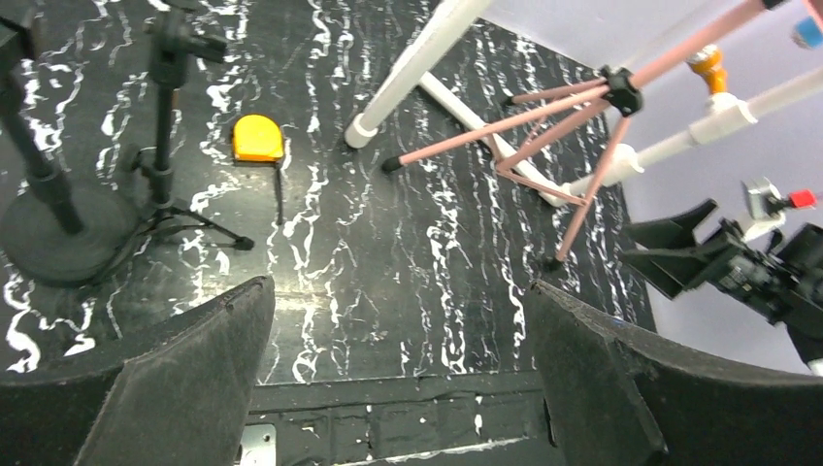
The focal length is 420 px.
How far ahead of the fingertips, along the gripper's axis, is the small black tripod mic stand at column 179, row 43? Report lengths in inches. Approximately 4.7 inches.
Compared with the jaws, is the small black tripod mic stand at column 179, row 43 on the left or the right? Left.
